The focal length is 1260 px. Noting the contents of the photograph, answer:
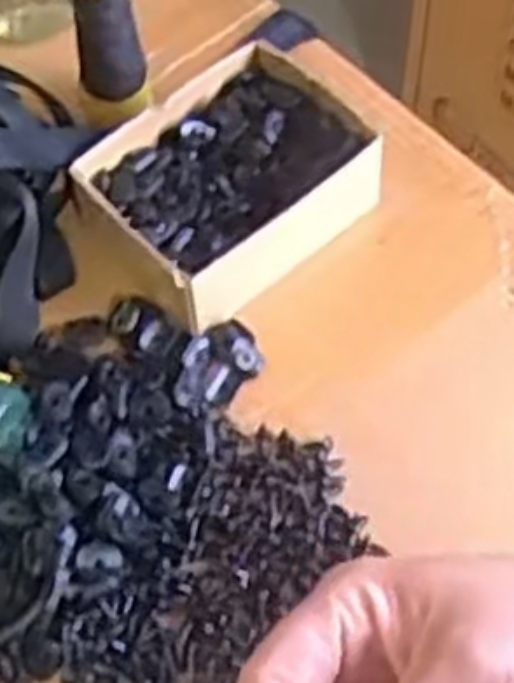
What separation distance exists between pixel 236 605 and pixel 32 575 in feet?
0.281

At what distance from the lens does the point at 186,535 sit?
1.818 feet

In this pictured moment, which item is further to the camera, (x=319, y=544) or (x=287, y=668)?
(x=319, y=544)

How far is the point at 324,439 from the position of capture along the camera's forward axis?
1.910ft

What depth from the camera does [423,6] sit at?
151.7 cm

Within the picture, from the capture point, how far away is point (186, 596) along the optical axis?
54.0 centimetres

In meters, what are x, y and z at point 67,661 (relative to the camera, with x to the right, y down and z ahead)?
(-0.077, 0.129, 0.524)

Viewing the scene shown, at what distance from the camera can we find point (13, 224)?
60.1cm

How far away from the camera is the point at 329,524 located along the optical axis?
0.561 metres

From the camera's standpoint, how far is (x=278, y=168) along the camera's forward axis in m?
0.633

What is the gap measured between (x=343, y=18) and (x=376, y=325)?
61.23 inches

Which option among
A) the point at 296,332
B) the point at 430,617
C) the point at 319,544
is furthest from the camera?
the point at 296,332

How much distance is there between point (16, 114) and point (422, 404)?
23.5 cm

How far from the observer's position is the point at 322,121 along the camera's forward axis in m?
0.628

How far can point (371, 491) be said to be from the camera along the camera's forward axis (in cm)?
57.2

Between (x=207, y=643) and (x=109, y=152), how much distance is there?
24.0 cm

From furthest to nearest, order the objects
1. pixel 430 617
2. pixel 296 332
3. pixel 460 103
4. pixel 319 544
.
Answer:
pixel 460 103 > pixel 296 332 > pixel 319 544 > pixel 430 617

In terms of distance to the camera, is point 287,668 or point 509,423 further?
point 509,423

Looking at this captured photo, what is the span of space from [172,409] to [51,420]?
0.055m

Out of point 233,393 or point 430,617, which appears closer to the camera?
point 430,617

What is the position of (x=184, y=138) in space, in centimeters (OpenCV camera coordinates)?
(-3.7, -10.3, 63.3)

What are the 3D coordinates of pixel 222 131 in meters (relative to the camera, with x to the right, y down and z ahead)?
(-0.017, -0.107, 0.636)

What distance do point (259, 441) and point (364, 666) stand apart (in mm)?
229
